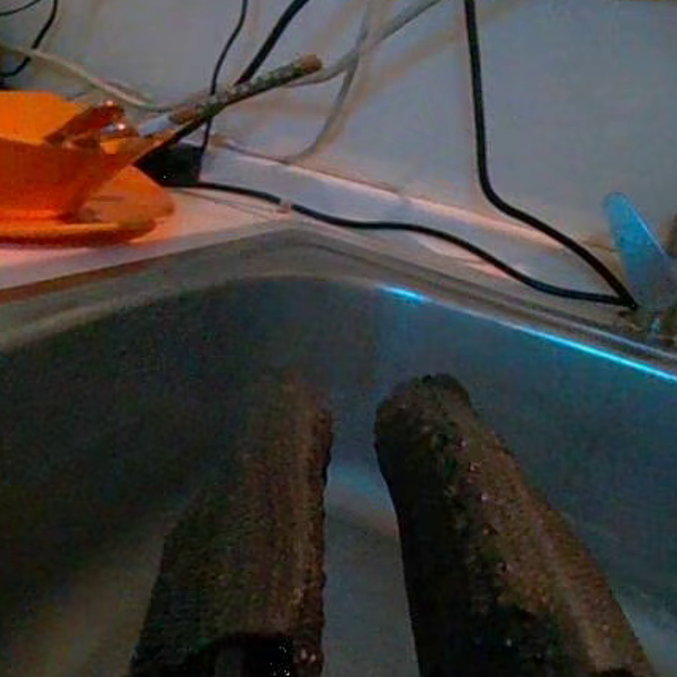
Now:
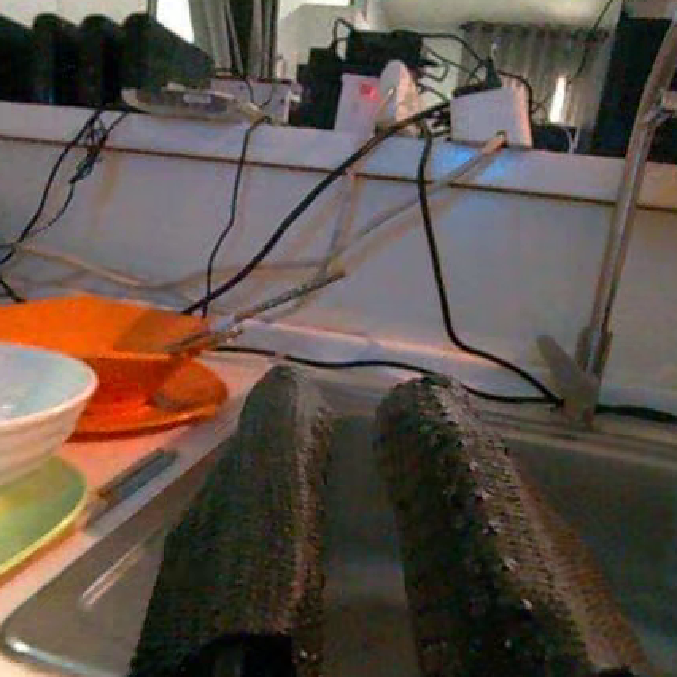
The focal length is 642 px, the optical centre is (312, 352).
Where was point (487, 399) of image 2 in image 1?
[533, 288]
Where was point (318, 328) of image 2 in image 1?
[337, 174]
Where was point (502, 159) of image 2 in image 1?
out of view
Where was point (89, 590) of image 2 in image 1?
out of view
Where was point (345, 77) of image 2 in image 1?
out of view
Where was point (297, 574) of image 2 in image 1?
on the gripper
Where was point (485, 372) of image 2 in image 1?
[537, 251]
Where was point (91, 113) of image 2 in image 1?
out of view
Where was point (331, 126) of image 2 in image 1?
out of view
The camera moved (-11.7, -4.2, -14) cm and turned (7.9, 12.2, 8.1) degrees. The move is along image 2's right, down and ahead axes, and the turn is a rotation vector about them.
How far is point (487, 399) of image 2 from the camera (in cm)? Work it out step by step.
Same point in image 1: (533, 288)
Lens distortion: small
Corrected for the turn = (533, 288) rotated by (-7.9, -12.2, -8.1) degrees = (383, 358)
Shift in x = 383 − 487 = -104 px
Pixels from centre = 383 − 312 = 71 px
Depth = (focal length × move right − pixels from centre × move ahead) ÷ shift = (642 × (-11.7) − 71 × (-14)) ÷ (-104) = (-7511.4 − (-994)) ÷ (-104) = -6517.4 ÷ (-104) = 62.7 cm
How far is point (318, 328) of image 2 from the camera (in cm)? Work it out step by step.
Same point in image 1: (337, 174)
Lens distortion: small
Corrected for the turn = (337, 174) rotated by (-7.9, -12.2, -8.1) degrees = (182, 272)
Shift in x = 182 − 318 = -136 px
Pixels from centre = 182 − 312 = -130 px
Depth = (focal length × move right − pixels from centre × move ahead) ÷ shift = (642 × (-11.7) − (-130) × (-14)) ÷ (-136) = (-7511.4 − 1820) ÷ (-136) = -9331.4 ÷ (-136) = 68.6 cm
